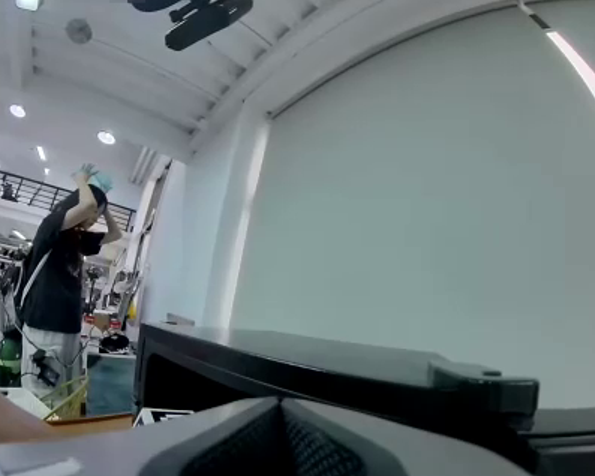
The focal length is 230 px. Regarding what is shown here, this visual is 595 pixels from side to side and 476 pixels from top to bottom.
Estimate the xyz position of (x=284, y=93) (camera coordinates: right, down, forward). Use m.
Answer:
(-0.085, -1.064, 1.584)

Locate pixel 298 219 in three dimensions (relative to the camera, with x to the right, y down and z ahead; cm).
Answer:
(0.8, -9.2, 110.9)

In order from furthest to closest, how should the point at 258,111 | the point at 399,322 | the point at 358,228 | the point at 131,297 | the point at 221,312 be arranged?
the point at 131,297
the point at 258,111
the point at 221,312
the point at 358,228
the point at 399,322

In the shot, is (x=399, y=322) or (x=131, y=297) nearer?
(x=399, y=322)

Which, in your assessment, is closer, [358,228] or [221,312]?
[358,228]

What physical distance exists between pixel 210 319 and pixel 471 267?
1.179 m

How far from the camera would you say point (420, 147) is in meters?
0.799

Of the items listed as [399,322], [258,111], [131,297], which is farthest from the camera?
[131,297]

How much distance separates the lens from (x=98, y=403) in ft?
1.977

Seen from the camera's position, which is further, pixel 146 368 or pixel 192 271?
pixel 192 271

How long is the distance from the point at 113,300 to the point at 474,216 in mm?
4717

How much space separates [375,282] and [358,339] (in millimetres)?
201

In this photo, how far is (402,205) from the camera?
0.771 metres

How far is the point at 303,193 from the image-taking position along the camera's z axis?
45.41 inches

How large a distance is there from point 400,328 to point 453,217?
1.241ft

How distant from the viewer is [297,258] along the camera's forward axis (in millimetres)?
1023

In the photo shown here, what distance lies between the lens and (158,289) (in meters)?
1.918

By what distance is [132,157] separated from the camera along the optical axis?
600.5cm

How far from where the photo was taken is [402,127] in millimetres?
883

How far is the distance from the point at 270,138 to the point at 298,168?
21.02 inches

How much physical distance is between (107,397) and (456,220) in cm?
153.0

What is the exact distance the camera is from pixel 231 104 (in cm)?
181.0

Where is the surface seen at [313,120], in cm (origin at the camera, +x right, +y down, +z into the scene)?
(10.1, -70.1, 132.4)
